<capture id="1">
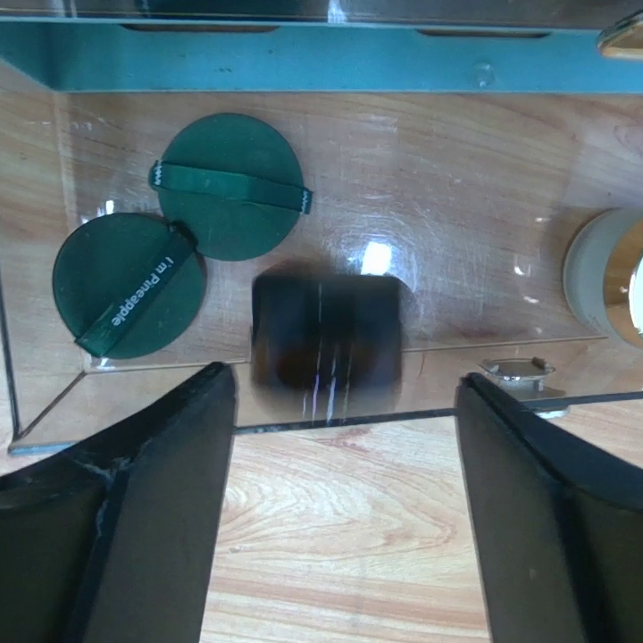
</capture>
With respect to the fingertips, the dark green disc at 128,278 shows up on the left side of the frame.
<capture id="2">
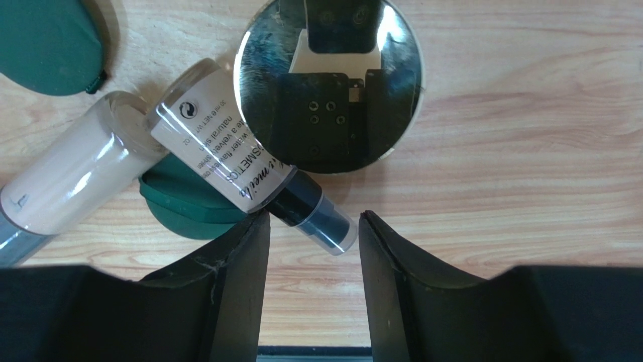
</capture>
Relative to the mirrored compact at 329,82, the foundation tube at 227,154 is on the left in the image.
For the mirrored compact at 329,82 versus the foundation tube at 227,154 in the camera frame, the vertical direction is up.
